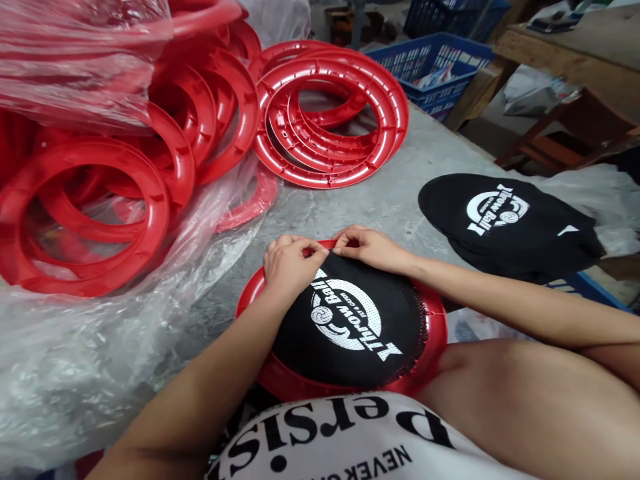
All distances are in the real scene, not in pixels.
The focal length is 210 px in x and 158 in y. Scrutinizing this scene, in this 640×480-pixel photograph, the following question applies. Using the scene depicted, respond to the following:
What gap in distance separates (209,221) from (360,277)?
0.867 ft

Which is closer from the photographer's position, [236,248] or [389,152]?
[236,248]

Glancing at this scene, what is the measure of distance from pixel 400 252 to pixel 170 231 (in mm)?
364

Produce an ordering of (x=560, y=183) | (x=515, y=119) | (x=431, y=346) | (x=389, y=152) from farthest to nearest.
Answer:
(x=515, y=119)
(x=560, y=183)
(x=389, y=152)
(x=431, y=346)

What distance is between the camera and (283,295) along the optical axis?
0.840 feet

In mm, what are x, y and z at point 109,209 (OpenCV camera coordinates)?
(-386, -74, 380)

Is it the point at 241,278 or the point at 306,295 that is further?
the point at 241,278

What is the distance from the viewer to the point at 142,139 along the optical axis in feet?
1.32

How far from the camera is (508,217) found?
0.39m

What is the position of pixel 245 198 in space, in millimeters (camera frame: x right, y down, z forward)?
(-141, -103, 393)

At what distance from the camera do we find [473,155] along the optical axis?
0.50m

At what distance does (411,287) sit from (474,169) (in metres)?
0.40

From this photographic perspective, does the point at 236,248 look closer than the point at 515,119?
Yes

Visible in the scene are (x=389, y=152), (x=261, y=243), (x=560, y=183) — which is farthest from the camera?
(x=560, y=183)

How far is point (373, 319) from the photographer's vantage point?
0.965 feet

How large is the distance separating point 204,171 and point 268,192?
0.12m

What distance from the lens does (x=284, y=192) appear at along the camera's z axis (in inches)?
17.56

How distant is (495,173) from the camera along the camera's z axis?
463mm

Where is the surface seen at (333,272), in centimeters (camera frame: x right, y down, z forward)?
(2.1, 6.8, 33.2)

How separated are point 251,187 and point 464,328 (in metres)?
1.12

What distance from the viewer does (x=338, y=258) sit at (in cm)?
34.2

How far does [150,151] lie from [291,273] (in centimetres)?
42.0

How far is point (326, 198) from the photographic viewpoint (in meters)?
0.44
